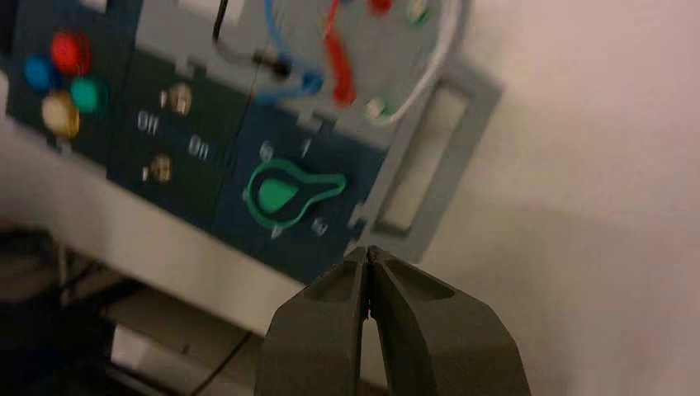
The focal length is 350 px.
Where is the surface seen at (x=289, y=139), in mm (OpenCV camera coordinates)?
(-39, -37, 233)

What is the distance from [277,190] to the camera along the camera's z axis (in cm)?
21.8

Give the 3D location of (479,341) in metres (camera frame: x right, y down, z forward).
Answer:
(0.027, 0.030, 0.071)

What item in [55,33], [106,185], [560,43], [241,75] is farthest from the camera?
[106,185]

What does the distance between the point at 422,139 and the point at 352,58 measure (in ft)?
0.22

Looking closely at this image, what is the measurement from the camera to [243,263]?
354 mm

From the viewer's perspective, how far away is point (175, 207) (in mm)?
266

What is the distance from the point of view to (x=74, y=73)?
266mm

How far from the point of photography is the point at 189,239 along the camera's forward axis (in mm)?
365

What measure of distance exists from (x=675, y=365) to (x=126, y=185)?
1.459ft

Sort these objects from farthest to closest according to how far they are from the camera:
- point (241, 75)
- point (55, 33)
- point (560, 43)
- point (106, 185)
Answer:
point (106, 185) > point (55, 33) > point (241, 75) > point (560, 43)

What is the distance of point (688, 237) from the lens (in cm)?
22.9

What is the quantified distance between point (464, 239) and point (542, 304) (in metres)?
0.08

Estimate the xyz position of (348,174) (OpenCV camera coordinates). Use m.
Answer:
(0.000, -0.013, 0.226)

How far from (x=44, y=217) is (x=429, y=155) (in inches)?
17.92

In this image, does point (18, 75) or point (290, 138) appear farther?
point (18, 75)

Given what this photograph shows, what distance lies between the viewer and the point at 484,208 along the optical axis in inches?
11.13

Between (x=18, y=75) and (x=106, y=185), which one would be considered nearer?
(x=18, y=75)

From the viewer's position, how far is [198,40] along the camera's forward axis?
0.24 metres

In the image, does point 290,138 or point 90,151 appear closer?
point 290,138

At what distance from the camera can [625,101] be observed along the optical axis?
20.8 centimetres

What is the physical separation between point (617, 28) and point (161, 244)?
0.42m

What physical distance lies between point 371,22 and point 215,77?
112 mm
